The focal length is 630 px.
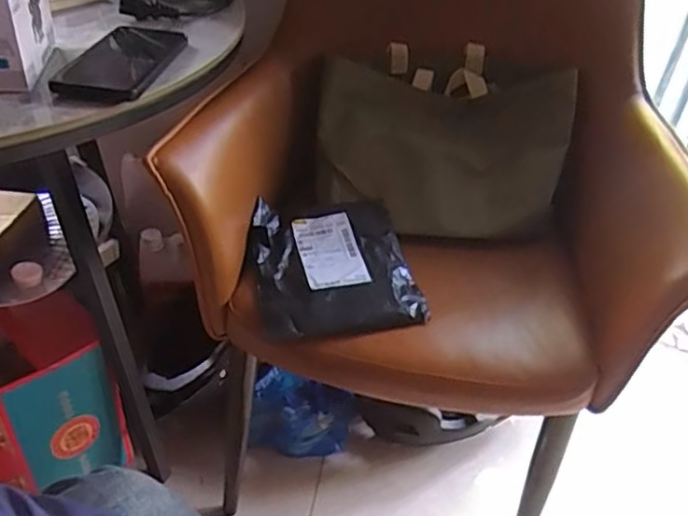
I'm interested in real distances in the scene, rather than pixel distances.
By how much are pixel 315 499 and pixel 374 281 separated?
0.459 metres

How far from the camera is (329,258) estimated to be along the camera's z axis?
779 millimetres

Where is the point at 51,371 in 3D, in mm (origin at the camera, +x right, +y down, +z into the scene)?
(-385, 150, 823)

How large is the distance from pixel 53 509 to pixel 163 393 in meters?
0.665

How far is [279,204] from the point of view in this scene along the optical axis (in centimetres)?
83.7

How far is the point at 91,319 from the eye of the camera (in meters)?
0.931

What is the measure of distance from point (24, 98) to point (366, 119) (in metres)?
0.454

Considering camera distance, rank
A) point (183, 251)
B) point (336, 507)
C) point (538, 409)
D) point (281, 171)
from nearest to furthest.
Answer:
1. point (538, 409)
2. point (281, 171)
3. point (336, 507)
4. point (183, 251)

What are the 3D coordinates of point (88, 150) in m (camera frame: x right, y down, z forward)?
(-0.455, -0.191, 1.118)

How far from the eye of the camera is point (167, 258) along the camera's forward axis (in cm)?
118.6

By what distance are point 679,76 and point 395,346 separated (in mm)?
1223

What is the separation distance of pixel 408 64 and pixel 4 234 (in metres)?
0.597

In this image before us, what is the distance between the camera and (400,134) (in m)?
0.879

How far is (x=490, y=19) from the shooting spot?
0.891m

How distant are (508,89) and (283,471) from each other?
2.299ft

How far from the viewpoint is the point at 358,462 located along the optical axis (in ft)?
3.553

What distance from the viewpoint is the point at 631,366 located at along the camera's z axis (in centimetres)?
68.6

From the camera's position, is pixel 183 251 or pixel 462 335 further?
pixel 183 251

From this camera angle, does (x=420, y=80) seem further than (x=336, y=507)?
No

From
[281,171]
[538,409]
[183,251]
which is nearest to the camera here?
[538,409]

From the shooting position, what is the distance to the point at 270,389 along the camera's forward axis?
107.1 cm

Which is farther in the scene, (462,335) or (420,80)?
(420,80)

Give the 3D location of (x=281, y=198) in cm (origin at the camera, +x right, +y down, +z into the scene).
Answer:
(-8.3, -7.9, 84.2)
